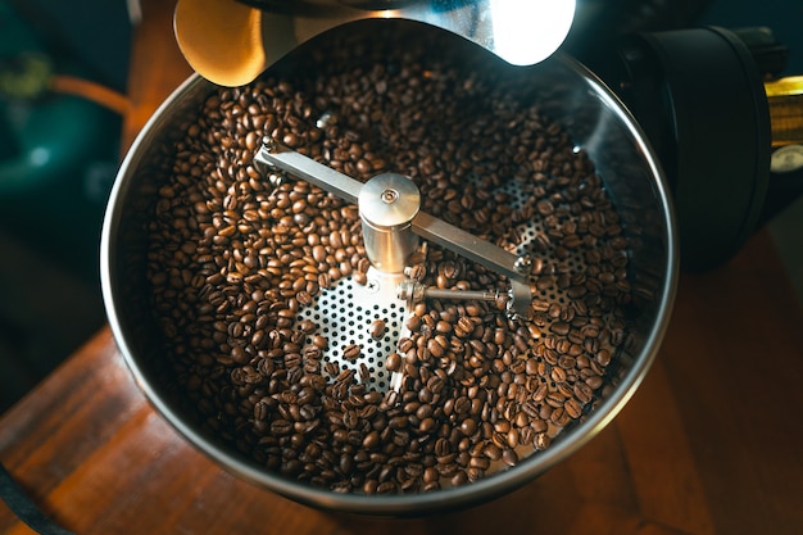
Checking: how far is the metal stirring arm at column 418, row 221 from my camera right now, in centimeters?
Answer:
53.0
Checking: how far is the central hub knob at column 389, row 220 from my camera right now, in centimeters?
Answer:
52.1
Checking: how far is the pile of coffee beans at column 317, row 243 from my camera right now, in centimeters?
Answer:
58.8
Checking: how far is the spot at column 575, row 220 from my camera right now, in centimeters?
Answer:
60.0
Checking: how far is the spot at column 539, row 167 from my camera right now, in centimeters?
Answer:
61.1
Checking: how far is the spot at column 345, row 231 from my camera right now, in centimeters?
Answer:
59.0
